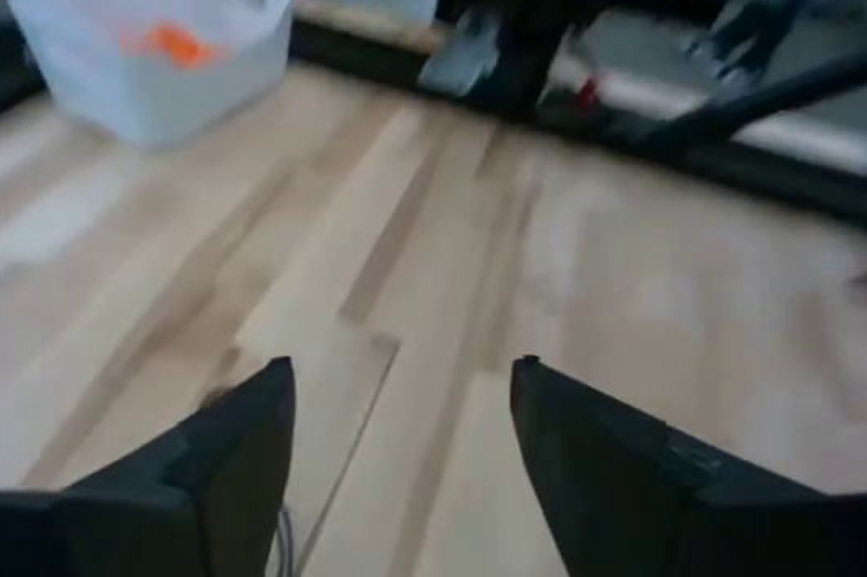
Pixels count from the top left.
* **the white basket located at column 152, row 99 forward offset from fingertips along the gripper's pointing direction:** 29.9 centimeters.
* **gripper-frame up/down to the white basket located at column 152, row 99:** Up 5.5 centimeters.
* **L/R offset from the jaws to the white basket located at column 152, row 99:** Left 15.7 centimeters.
